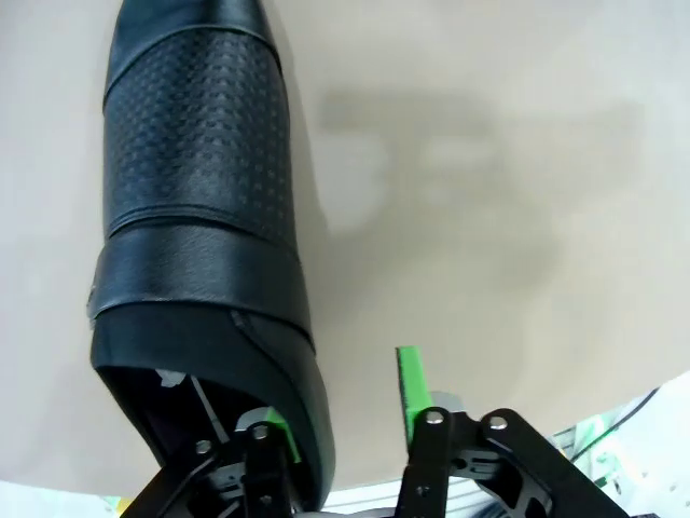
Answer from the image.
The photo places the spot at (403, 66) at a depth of 6.3 in.
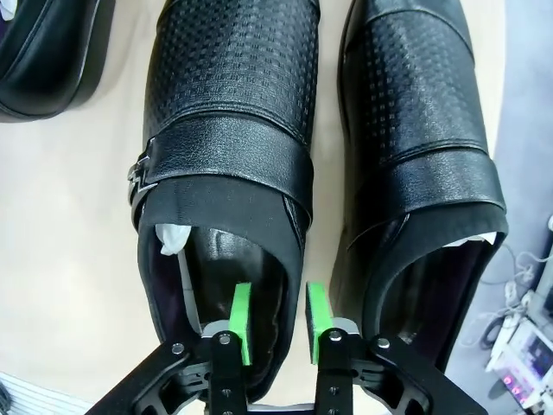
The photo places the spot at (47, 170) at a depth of 7.0 in.
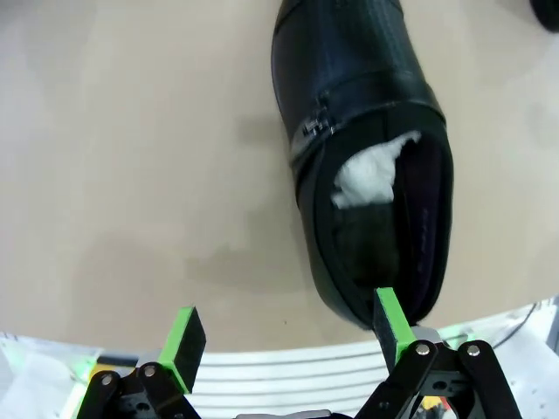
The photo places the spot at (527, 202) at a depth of 9.7 in.
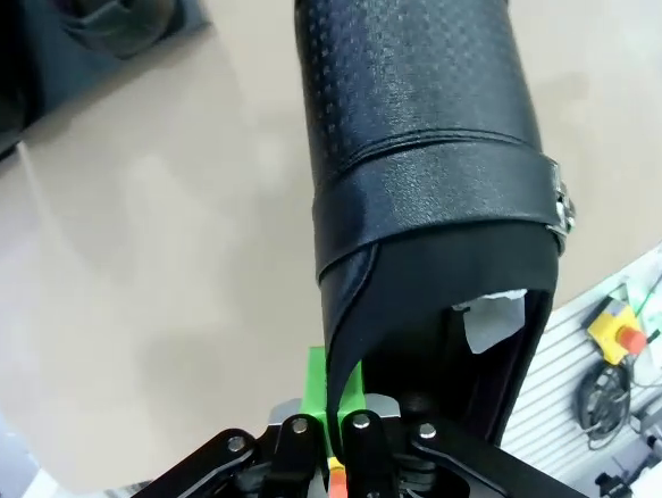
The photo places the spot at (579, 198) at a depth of 15.2 in.
